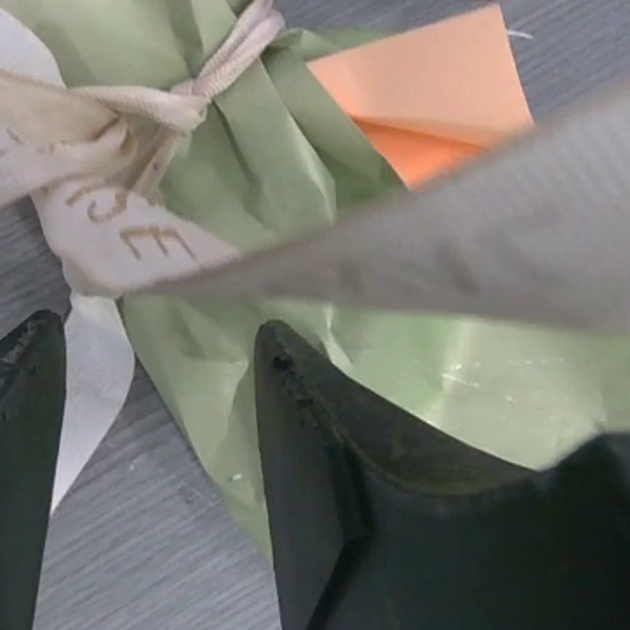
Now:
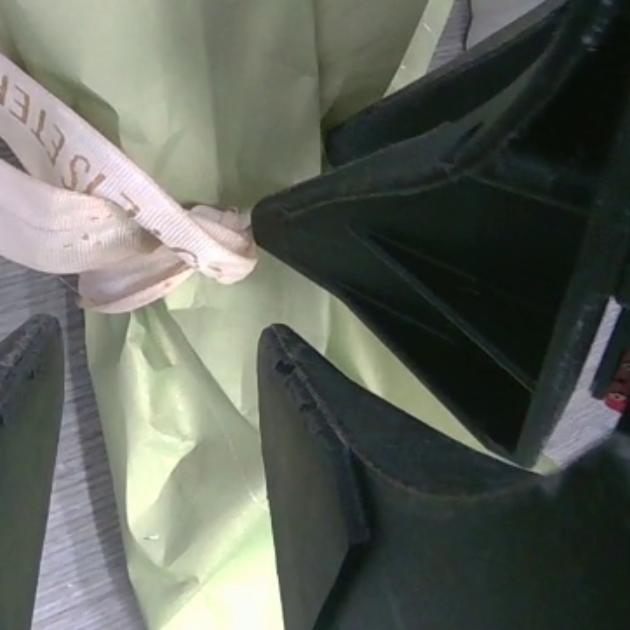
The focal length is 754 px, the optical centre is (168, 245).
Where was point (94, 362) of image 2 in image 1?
out of view
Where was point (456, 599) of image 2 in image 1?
on the gripper
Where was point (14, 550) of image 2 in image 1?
on the gripper
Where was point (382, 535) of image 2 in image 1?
on the gripper
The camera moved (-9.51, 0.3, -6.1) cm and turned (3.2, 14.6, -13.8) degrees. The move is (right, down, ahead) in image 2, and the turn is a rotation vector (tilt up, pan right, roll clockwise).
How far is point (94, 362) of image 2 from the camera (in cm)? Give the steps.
In image 1: out of view, so can't triangulate
Depth by eye ≈ 21.4 cm
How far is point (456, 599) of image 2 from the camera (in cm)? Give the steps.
In image 1: it moves with the camera, so can't triangulate
Depth by eye ≈ 5.3 cm
